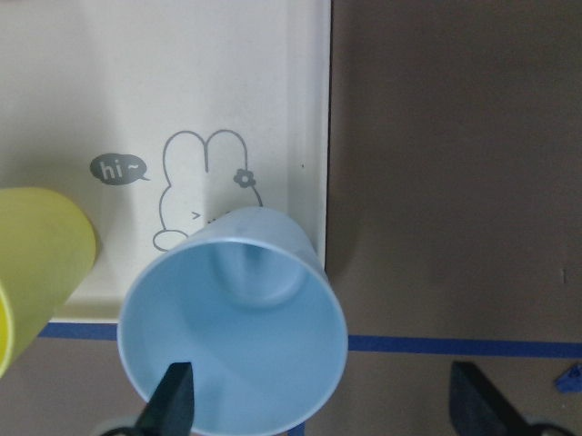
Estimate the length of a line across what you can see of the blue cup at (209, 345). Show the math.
Physical size ≈ 7.6 cm
Edges: (133, 384), (329, 285)
Size in pixels = √((329 - 133)² + (384 - 285)²) = 220 px
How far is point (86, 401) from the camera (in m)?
0.249
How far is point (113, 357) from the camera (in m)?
0.241
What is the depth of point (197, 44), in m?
0.194
